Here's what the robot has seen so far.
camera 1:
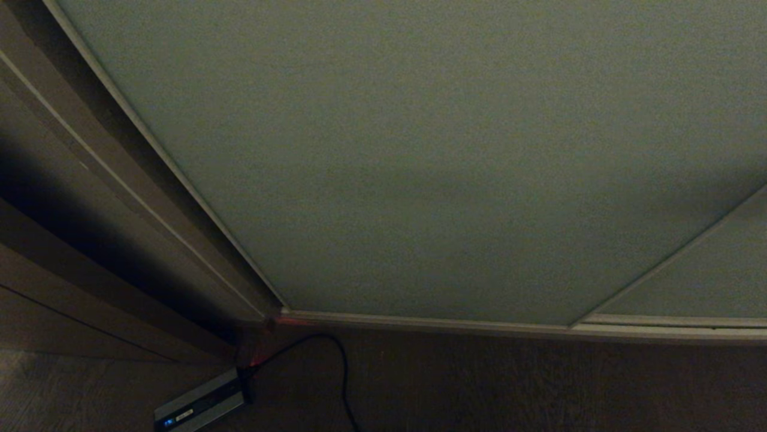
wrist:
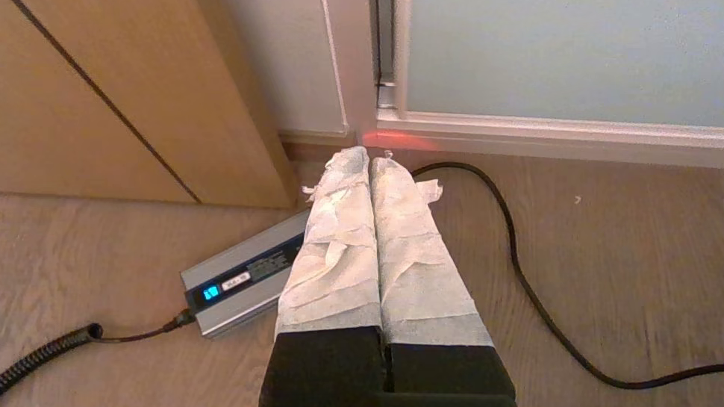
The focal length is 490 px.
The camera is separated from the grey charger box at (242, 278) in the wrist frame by 28 inches.
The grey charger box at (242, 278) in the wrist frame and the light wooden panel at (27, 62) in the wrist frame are 16 inches apart.
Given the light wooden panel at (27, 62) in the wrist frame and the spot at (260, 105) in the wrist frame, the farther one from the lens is the spot at (260, 105) in the wrist frame.
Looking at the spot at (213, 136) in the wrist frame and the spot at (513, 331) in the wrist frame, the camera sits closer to the spot at (213, 136) in the wrist frame.
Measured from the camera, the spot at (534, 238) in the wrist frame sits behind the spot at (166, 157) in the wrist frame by 6 inches.
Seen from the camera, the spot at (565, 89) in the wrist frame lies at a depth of 28 inches.
